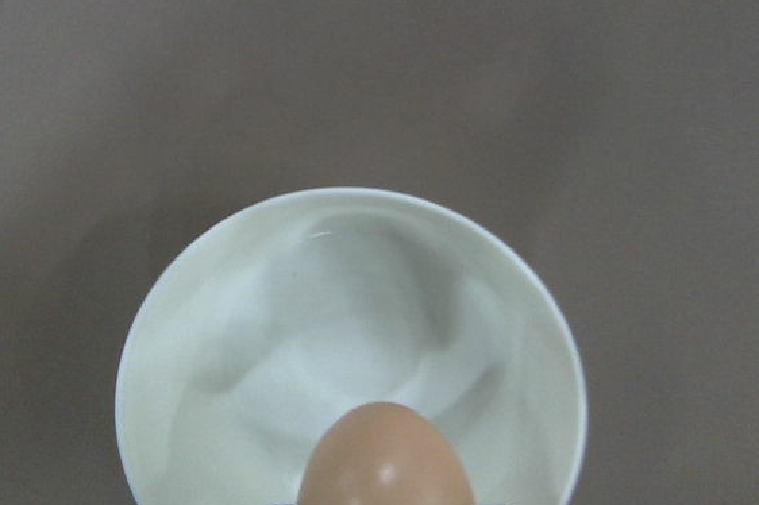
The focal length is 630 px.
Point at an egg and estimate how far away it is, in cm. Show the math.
Pixel: (382, 466)
Edge pixels: (308, 461), (459, 461)
Span in the image = 459 − 308 = 151 px
Real span ≈ 3.8 cm
Depth = focal length × real span / span in the image = 630 × 3.8 / 151 = 15.9 cm
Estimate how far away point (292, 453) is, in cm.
21.9
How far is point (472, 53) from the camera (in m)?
0.206
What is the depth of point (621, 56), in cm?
20.4
